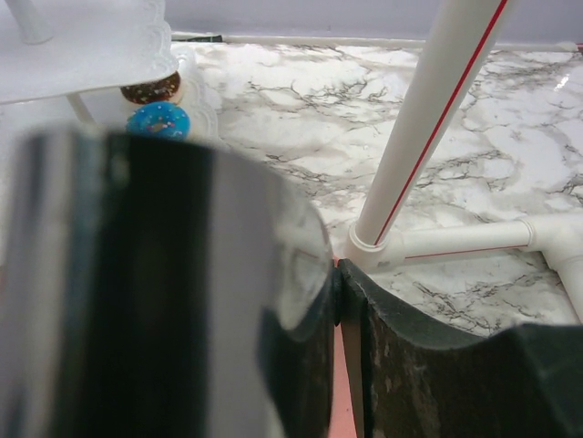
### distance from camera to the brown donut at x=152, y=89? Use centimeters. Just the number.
35.1

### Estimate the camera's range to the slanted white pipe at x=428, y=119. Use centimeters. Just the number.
16.7

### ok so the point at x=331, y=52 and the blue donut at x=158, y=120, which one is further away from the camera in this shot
point at x=331, y=52

